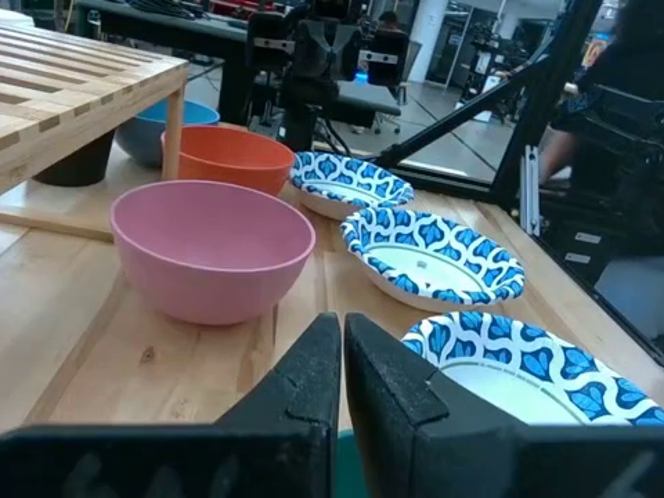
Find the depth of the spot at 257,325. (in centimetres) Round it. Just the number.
35
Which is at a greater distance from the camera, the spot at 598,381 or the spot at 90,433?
spot at 598,381
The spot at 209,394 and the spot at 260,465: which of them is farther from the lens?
spot at 209,394
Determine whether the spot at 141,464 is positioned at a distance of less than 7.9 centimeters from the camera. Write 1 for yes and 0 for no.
1
